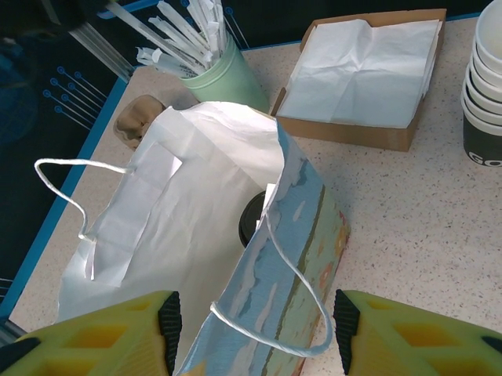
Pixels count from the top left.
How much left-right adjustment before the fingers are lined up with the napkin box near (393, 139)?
189 millimetres to the right
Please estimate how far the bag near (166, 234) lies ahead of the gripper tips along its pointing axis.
194 millimetres
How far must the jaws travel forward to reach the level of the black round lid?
234 millimetres
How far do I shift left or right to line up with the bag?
90 millimetres to the left
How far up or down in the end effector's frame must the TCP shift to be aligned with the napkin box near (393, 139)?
48 millimetres down
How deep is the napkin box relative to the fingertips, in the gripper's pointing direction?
336 millimetres
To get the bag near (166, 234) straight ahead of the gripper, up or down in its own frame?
down
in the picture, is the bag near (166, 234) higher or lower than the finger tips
higher
